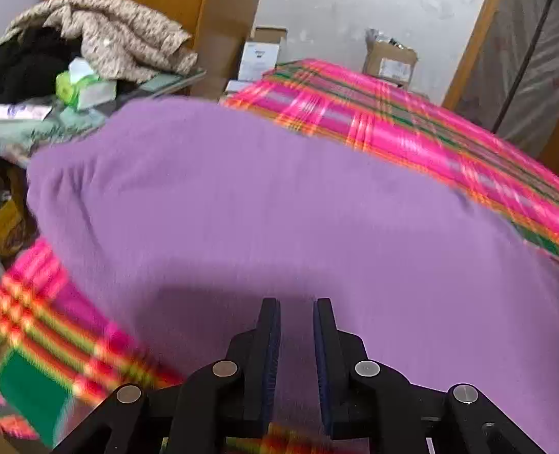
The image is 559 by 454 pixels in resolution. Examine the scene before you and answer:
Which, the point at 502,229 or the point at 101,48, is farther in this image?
the point at 101,48

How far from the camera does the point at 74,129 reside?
452 mm

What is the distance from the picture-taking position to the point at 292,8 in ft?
3.842

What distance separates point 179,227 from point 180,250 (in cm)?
1.5

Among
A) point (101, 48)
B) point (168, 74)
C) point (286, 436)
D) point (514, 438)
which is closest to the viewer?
point (514, 438)

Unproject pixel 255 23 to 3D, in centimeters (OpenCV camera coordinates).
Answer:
(-12.4, -94.3, 124.7)

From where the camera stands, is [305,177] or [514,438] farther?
[305,177]

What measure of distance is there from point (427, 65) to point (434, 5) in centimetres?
29.1

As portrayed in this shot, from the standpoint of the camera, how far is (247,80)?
127.1cm

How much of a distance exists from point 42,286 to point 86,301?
2.8 centimetres

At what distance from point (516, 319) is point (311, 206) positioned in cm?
16.1

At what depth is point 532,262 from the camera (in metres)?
0.204

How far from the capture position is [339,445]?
0.340 ft

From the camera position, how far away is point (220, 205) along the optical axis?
0.576 feet

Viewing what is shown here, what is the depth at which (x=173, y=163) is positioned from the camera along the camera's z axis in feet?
0.605

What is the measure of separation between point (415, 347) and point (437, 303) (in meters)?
0.036

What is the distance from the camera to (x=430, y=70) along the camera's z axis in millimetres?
1179

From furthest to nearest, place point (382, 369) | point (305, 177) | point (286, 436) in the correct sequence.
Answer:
1. point (305, 177)
2. point (286, 436)
3. point (382, 369)

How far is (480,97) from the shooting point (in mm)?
1390

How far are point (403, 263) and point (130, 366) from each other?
15.7 centimetres

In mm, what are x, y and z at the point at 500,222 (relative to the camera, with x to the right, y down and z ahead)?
(197, -4, 233)

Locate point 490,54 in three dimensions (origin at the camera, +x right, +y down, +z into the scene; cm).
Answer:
(111.3, -93.5, 122.6)

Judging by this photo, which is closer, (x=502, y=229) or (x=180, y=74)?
(x=502, y=229)
